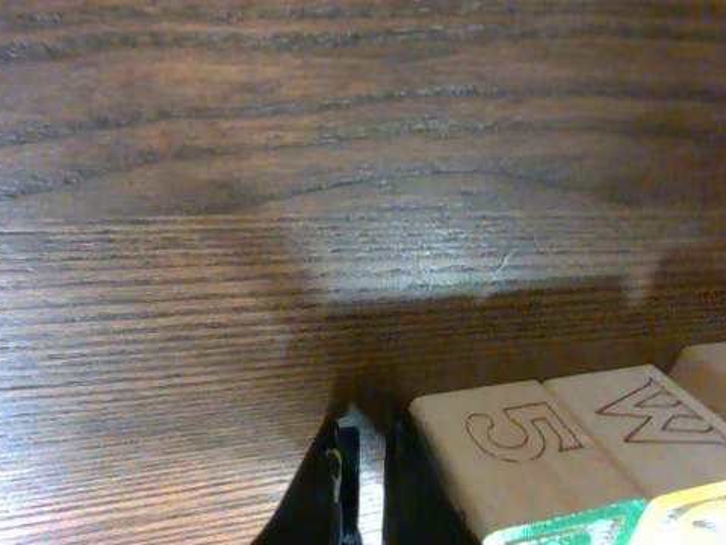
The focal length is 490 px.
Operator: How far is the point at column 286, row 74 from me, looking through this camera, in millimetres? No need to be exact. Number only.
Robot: 69
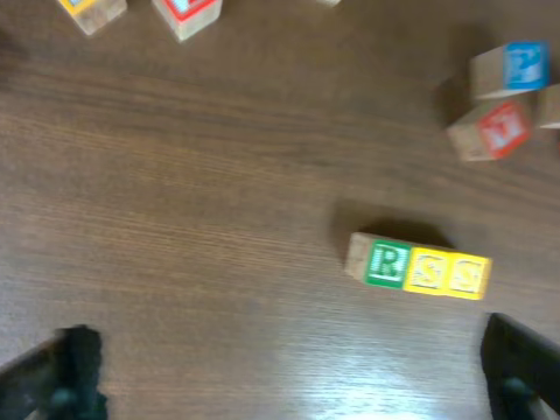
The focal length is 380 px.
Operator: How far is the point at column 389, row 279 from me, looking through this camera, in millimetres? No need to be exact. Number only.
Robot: 247
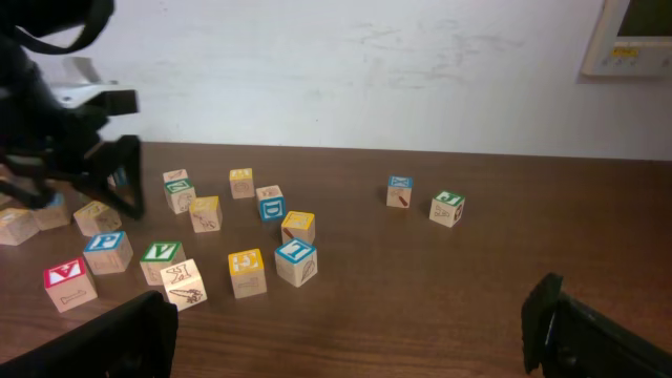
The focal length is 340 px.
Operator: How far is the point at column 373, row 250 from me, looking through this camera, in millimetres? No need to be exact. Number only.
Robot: 378
